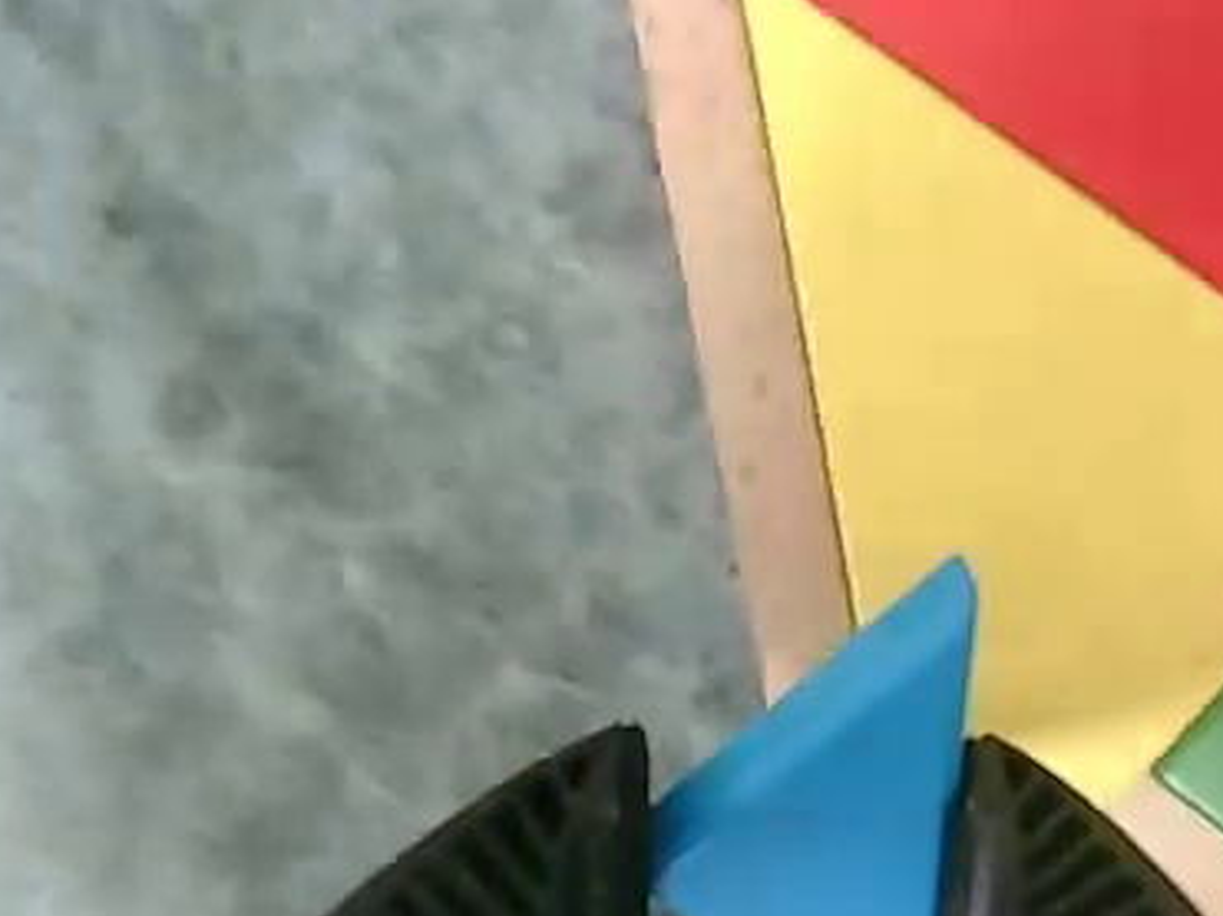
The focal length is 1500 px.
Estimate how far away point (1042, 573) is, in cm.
14.4
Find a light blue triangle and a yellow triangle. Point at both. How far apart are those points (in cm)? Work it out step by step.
Light blue triangle: pixel (801, 844), depth ≈ 11.8 cm
Yellow triangle: pixel (1049, 405), depth ≈ 13.9 cm
Difference in the image plane ≈ 4.3 cm
Depth difference = 13.9 - 11.8 = 2.1 cm
Straight-line distance = √(difference in the image plane² + depth difference²) = √(4.3² + 2.1²) = 4.8 cm
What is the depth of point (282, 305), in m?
0.184
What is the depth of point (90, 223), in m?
0.194
